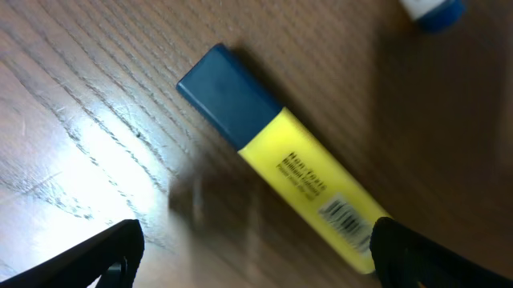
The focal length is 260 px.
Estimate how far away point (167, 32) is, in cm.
10.5
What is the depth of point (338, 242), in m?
0.105
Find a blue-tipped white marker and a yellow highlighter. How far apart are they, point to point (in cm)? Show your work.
Blue-tipped white marker: pixel (435, 14), depth ≈ 9.5 cm
Yellow highlighter: pixel (257, 124), depth ≈ 9.4 cm
Difference in the image plane ≈ 7.7 cm
Depth difference = 9.5 - 9.4 = 0.1 cm
Total distance = sqrt(difference in the image plane^2 + depth difference^2) = sqrt(7.7^2 + 0.1^2) = 7.7 cm
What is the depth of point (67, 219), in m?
0.114
